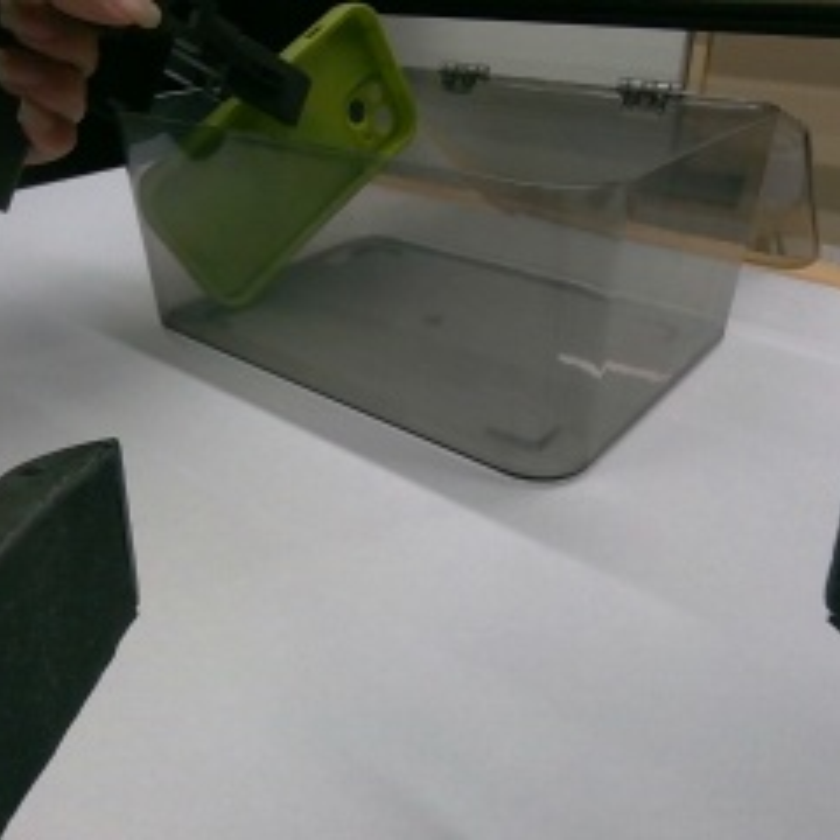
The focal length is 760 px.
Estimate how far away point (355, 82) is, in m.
0.376
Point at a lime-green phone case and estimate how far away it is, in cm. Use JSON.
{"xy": [260, 176], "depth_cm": 27.2}
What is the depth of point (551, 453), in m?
0.249
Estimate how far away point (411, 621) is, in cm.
20.5
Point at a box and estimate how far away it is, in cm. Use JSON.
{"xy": [495, 306], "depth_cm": 23.0}
